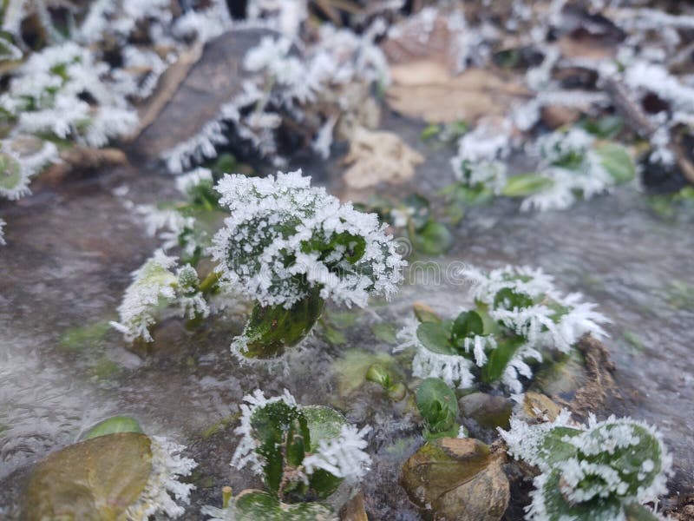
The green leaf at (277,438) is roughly 0.010m across.
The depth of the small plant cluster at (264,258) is 0.148m.
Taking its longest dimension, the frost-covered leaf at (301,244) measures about 0.035m.
